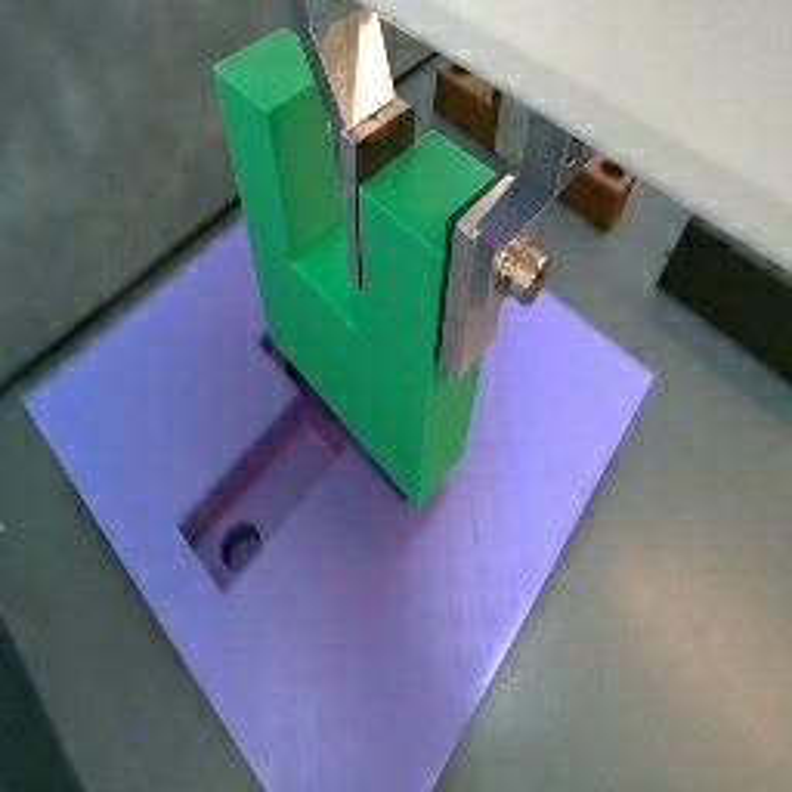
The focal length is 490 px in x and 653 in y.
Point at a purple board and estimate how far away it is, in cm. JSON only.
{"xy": [366, 629], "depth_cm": 19.8}
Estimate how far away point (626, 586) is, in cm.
26.3
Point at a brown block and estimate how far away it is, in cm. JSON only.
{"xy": [601, 190], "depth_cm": 36.8}
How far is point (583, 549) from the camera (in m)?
0.271
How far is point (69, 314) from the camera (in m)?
0.321
